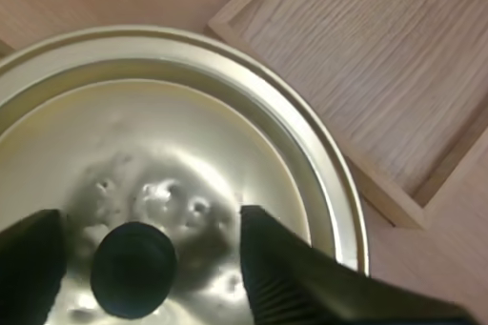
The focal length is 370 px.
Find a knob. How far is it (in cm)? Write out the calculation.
Location: (132, 267)
Edges: (117, 317), (147, 225)
Size in the image = √((147 − 117)² + (317 − 225)²) = 97 px
Physical size ≈ 2.8 cm
Distance = focal length × physical size ÷ size in the image = 370 × 2.8 ÷ 97 = 10.7 cm
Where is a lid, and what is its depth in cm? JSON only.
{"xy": [169, 131], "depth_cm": 14.0}
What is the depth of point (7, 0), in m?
0.213
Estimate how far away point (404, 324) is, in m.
0.053
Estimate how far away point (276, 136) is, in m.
0.145
